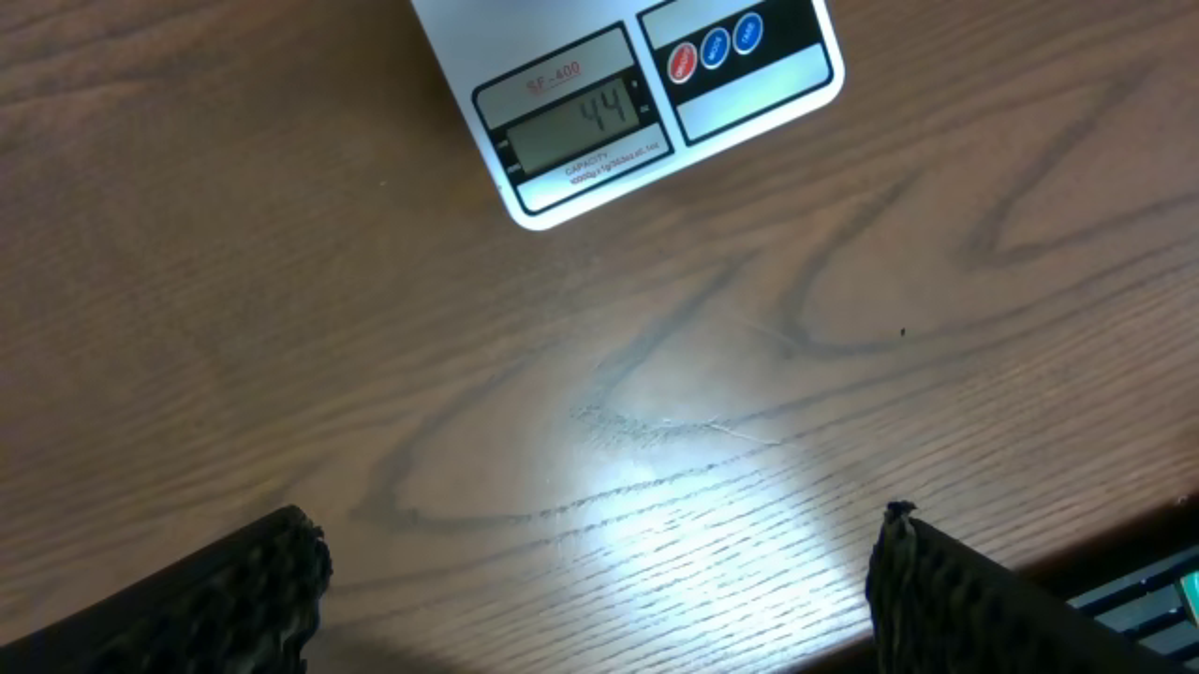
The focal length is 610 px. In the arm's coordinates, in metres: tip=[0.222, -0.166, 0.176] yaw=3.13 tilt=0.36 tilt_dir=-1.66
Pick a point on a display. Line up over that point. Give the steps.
Display: at (577, 128)
Spot straight below the gripper: (590, 373)
Offset right in the picture ≈ -0.006 m
Offset up in the picture ≈ 0.105 m
Picture right, in the arm's axes = (cos(yaw), sin(yaw)) = (cos(3.13), sin(3.13)) = (-1.000, 0.012)
Picture up, in the arm's axes = (-sin(yaw), cos(yaw)) = (-0.012, -1.000)
Move = offset right × picture right + offset up × picture up = -0.006 × (-1.000, 0.012) + 0.105 × (-0.012, -1.000) = (0.005, -0.105) m
New position = tip + move = (0.222, -0.166) + (0.005, -0.105) = (0.227, -0.271) m
Length of the move = √(0.005² + (-0.105)²) = 0.105 m
Lined up to begin with (within 0.02 m)? 0.105 ≥ 0.02, so no
